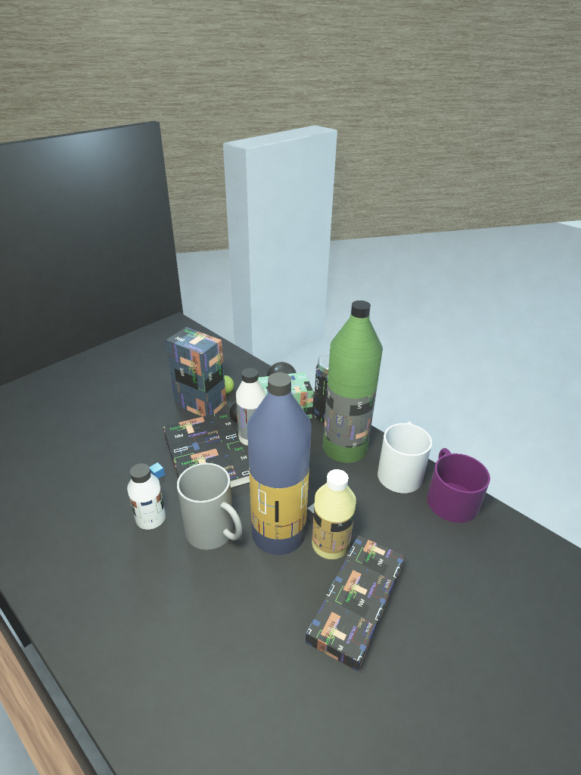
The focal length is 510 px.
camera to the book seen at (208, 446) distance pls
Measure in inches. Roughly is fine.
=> Roughly 38 inches from the viewpoint.
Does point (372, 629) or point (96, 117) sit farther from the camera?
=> Point (96, 117) is farther.
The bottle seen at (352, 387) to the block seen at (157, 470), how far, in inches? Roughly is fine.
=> About 15 inches.
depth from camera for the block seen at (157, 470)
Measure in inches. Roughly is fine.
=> Approximately 36 inches.
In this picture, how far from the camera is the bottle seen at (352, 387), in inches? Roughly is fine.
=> The depth is 34 inches.
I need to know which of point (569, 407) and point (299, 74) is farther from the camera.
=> point (299, 74)
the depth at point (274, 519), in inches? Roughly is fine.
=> 30 inches or so.
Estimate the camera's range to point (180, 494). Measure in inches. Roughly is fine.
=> Close to 30 inches.
